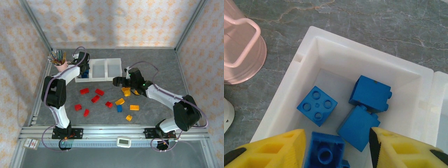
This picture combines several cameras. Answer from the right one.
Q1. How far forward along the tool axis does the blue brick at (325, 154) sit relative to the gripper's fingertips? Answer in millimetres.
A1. about 13 mm

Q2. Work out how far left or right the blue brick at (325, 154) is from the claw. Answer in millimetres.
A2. 9 mm left

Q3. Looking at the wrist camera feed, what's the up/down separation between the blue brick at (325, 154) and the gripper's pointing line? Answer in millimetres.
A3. 36 mm down

